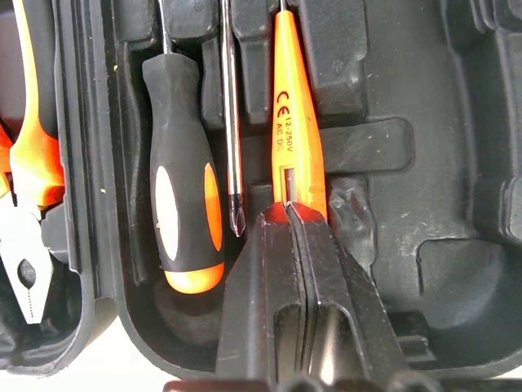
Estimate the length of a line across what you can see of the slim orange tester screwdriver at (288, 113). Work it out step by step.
Actual size ~ 1.4 cm
Endpoints: (273, 115), (315, 112)
Size in the image = sqrt((315 - 273)**2 + (115 - 112)**2) = 42 px
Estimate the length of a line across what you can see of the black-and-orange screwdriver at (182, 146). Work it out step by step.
Actual size ~ 1.9 cm
Endpoints: (152, 150), (207, 143)
Size in the image = sqrt((207 - 152)**2 + (150 - 143)**2) = 55 px
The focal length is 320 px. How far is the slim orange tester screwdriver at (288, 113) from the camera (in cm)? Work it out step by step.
Distance from the camera = focal length * actual size / size in the image = 320 * 1.4 / 42 = 10.7 cm
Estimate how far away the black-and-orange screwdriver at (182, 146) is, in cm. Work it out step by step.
Distance from the camera = focal length * actual size / size in the image = 320 * 1.9 / 55 = 11.1 cm
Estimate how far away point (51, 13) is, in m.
0.112
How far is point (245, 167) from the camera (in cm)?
12.4
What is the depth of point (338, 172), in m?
0.120
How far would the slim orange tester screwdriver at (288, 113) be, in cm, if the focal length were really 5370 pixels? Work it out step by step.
Distance from the camera = focal length * actual size / size in the image = 5370 * 1.4 / 42 = 179.0 cm
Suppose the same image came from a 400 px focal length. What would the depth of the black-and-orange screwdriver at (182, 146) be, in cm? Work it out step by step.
Distance from the camera = focal length * actual size / size in the image = 400 * 1.9 / 55 = 13.8 cm
